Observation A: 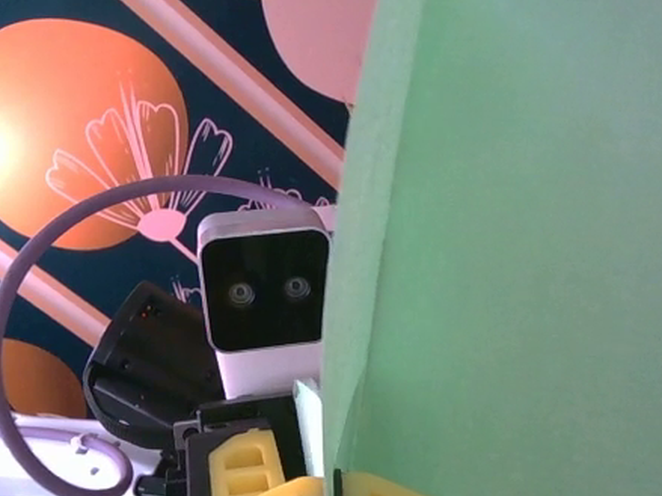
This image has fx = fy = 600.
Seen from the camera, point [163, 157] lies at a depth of 28.0 inches.
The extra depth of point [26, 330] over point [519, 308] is 22.5 inches.
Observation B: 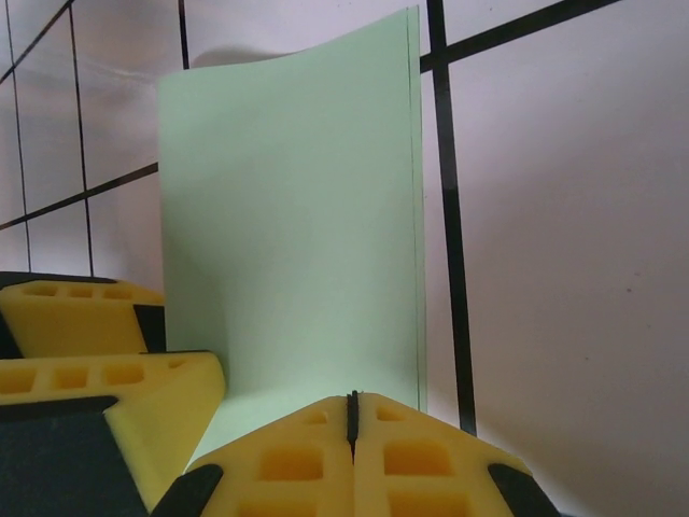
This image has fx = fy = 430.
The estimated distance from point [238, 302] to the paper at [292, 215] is 1.4 inches.
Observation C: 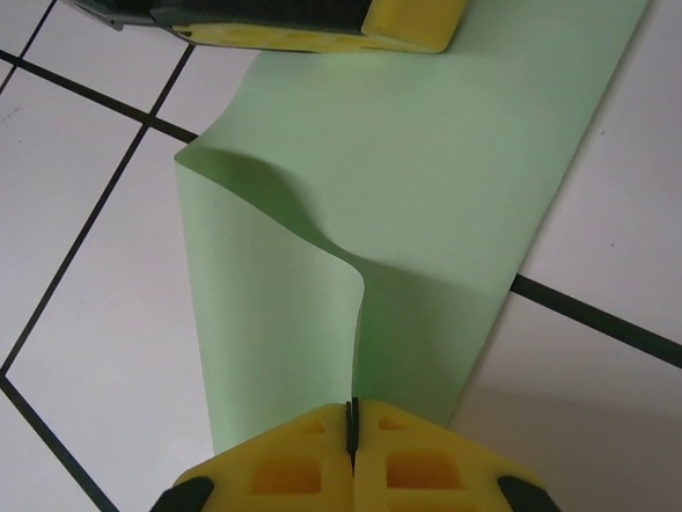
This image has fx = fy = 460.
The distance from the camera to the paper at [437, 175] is 4.3 inches.
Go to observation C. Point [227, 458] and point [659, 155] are 3.9 inches apart.
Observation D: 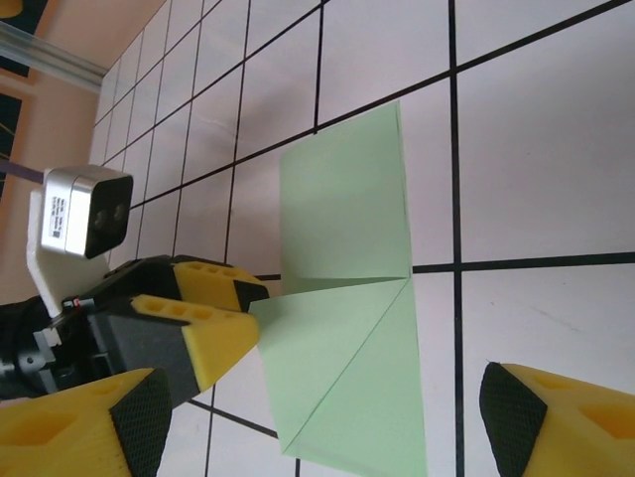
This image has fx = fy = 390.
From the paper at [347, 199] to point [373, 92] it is 2.6 inches.
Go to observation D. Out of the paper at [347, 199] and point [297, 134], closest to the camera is the paper at [347, 199].
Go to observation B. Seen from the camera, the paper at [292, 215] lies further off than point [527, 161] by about 1.6 inches.
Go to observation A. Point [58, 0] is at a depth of 26.2 inches.
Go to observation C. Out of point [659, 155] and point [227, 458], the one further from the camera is point [659, 155].
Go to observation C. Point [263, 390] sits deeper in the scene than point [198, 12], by 1.3 inches.
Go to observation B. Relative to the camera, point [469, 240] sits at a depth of 3.7 inches.
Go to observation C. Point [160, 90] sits 6.3 inches from the camera.
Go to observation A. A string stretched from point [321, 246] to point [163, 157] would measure 22.0 inches.
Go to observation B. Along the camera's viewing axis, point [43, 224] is 10.3 inches out.
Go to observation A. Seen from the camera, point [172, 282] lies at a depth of 28.8 inches.
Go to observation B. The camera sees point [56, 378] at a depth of 4.1 inches.
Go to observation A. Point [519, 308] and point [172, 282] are 24.3 inches apart.
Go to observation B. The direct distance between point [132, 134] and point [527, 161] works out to 6.6 inches.
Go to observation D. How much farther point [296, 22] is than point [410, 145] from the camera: 3.9 inches.
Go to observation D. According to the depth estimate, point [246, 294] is 9.5 inches from the camera.
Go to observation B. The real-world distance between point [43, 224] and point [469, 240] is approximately 10.7 inches.
